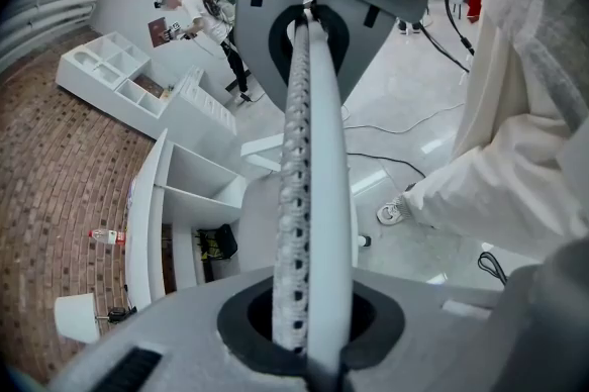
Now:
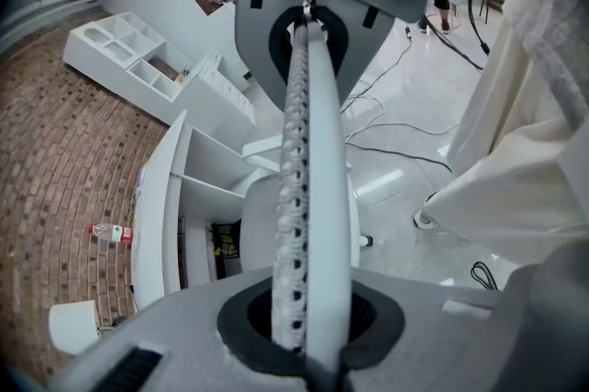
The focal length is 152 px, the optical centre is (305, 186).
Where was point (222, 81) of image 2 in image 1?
[203, 96]
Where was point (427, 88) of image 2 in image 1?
[393, 89]
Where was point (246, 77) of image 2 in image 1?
[228, 89]
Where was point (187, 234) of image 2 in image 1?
[174, 240]
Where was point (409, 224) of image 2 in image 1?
[373, 221]
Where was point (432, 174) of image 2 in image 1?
[395, 172]
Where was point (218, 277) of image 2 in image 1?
[207, 279]
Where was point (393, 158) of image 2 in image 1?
[357, 159]
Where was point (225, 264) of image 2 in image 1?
[213, 267]
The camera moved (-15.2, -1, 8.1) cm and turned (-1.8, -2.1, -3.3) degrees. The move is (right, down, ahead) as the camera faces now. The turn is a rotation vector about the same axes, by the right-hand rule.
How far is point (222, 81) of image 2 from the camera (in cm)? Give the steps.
Same point in image 1: (203, 96)
Lens distortion: too large to triangulate
Depth by eye ≈ 119.5 cm
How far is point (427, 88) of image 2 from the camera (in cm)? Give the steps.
Same point in image 1: (393, 89)
Lens distortion: too large to triangulate
Depth by eye ≈ 81.9 cm
